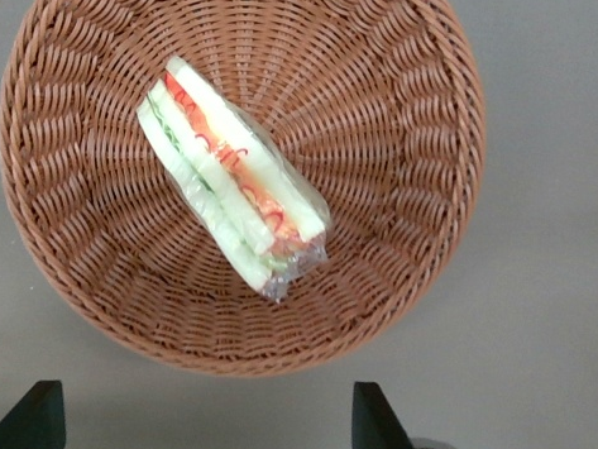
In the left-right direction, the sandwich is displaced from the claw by 0.3 cm to the right.
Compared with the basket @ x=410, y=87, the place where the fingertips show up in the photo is lower.
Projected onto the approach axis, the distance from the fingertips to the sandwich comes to 10.0 cm.
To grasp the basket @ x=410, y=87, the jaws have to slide right.
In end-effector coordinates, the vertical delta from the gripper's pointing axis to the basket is 11.8 cm up.
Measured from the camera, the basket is 31.1 cm away.
